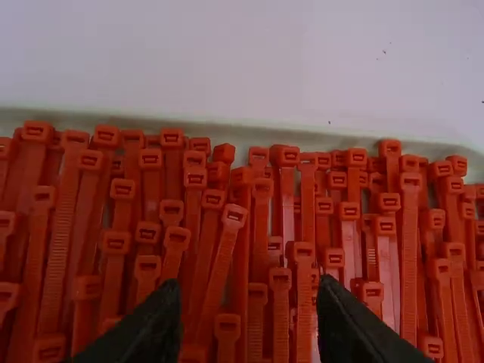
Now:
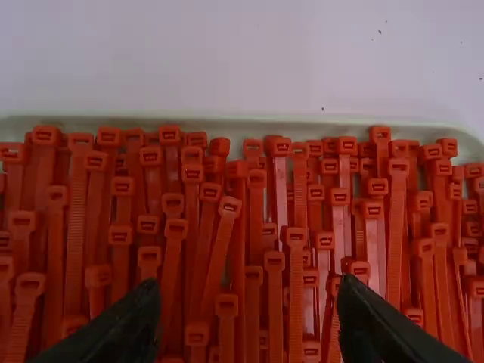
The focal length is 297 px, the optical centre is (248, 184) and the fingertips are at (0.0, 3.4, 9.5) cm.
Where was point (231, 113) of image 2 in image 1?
[236, 120]
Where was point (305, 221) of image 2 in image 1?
[313, 236]
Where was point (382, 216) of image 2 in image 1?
[394, 233]
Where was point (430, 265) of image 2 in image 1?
[448, 288]
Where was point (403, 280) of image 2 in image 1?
[419, 304]
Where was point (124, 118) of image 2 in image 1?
[124, 118]
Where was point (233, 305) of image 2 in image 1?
[235, 326]
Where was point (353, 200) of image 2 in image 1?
[363, 215]
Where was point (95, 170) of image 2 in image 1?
[89, 170]
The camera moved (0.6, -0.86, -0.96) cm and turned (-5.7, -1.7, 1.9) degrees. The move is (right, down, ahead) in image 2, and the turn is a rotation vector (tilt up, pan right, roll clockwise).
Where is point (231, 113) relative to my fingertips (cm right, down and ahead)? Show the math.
In image 1: (236, 120)
Lens distortion: small
With the camera's turn undone = (236, 120) rotated by (5.7, 1.7, -1.9) degrees = (242, 89)
Parallax in y = 89 − 113 = -24 px
Pixels from centre = 89 − 184 = -95 px
Depth = (focal length × move down − pixels from centre × move ahead) / parallax = (297 × (-0.86) − (-95) × (-0.96)) / (-24) = (-255.42 − 91.2) / (-24) = -346.62 / (-24) = 14.4 cm
Right of the camera = (x − centre x) × depth / focal length = (231 − 248) × 14.4 / 297 = -0.8 cm
Down from the camera = (y − centre y) × depth / focal length = (113 − 184) × 14.4 / 297 = -3.4 cm
Offset = (right, down, depth) − fingertips = (-0.8, -3.4, 14.4) − (0.0, 3.4, 9.5) = (-0.8, -6.8, 4.9) cm
Between the fingers? no
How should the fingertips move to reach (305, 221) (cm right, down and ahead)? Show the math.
In image 1: (313, 236)
Lens distortion: small
With the camera's turn undone = (313, 236) rotated by (5.7, 1.7, -1.9) degrees = (323, 204)
Parallax in x = 323 − 305 = 18 px
Pixels from centre = 323 − 248 = 75 px
Depth = (focal length × move right − pixels from centre × move ahead) / parallax = (297 × 0.6 − 75 × (-0.96)) / 18 = (178.2 − (-72)) / 18 = 250.2 / 18 = 13.9 cm
Right of the camera = (x − centre x) × depth / focal length = (305 − 248) × 13.9 / 297 = 2.7 cm
Down from the camera = (y − centre y) × depth / focal length = (221 − 184) × 13.9 / 297 = 1.7 cm
Offset = (right, down, depth) − fingertips = (2.7, 1.7, 13.9) − (0.0, 3.4, 9.5) = (2.7, -1.7, 4.4) cm
Between the fingers? no
